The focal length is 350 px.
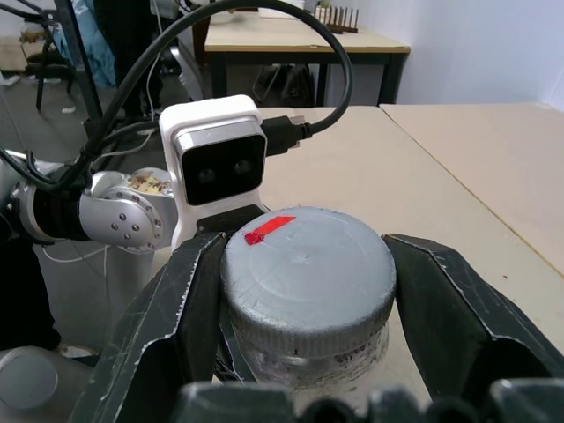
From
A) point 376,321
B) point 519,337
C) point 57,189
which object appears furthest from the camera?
point 57,189

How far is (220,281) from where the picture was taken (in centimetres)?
8.7

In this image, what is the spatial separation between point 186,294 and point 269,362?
0.108 ft

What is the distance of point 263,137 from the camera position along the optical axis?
0.519ft

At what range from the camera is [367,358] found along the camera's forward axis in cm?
8.8

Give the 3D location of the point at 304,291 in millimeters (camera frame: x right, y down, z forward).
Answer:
(6, 19, 81)

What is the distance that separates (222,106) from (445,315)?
0.123 metres

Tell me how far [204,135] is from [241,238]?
67mm

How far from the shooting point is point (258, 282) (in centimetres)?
8.3

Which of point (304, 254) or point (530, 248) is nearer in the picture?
point (304, 254)

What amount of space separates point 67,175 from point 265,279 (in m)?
0.218

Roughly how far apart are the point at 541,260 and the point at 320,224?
35.4 centimetres

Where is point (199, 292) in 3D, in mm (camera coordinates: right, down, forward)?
(-16, 16, 69)

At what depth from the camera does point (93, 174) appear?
26.8 cm

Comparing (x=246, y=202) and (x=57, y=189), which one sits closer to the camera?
(x=246, y=202)

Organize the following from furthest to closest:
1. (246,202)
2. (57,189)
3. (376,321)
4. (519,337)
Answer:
(57,189)
(246,202)
(376,321)
(519,337)

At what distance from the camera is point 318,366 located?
81 millimetres

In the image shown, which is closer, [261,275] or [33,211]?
[261,275]

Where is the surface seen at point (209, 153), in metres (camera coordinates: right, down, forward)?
(-0.030, -0.025, 0.149)

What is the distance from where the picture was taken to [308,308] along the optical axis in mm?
78

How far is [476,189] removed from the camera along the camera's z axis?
1.505 ft

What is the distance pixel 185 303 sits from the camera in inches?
2.48

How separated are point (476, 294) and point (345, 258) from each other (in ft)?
0.106
